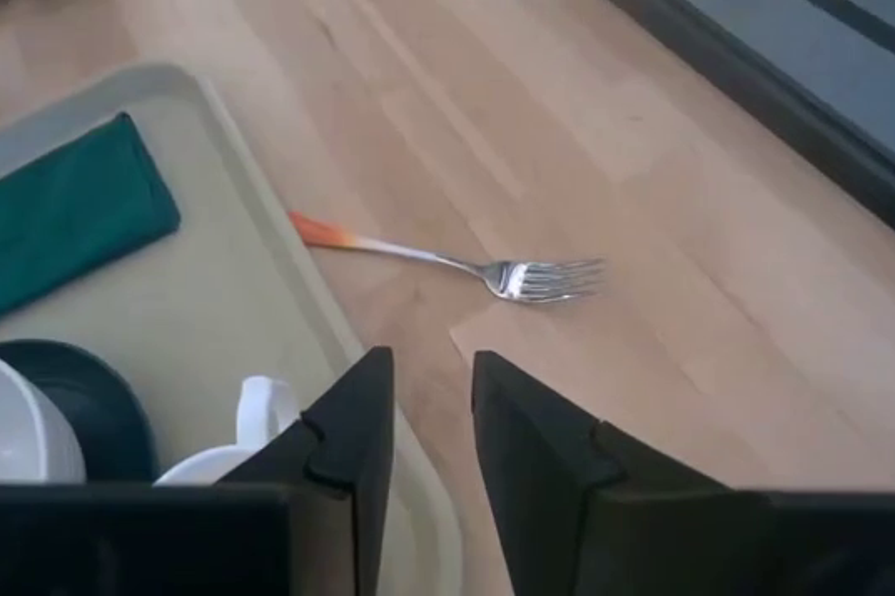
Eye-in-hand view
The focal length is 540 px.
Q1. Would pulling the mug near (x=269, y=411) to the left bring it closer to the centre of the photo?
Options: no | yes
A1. no

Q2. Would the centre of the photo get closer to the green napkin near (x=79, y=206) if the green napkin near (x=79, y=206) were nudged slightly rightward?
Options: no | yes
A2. yes

